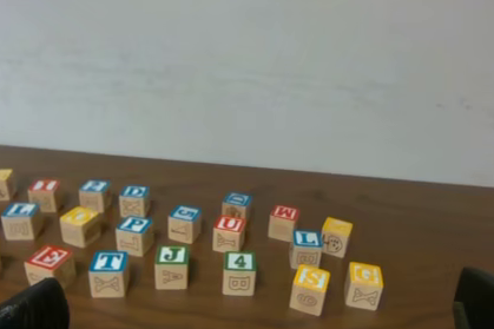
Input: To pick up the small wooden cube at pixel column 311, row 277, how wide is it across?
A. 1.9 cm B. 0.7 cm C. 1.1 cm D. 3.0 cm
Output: D.
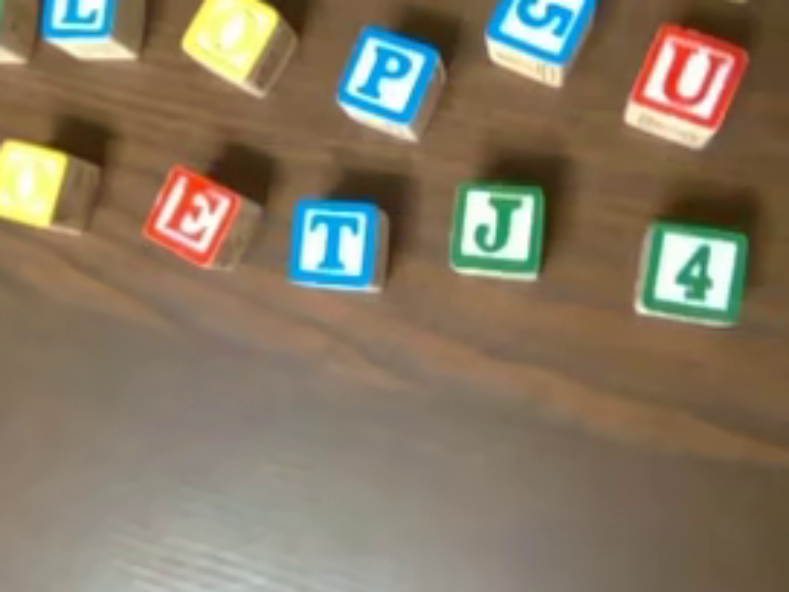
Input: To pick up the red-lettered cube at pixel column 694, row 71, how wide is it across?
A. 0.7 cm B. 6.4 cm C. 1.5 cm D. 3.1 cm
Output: D.
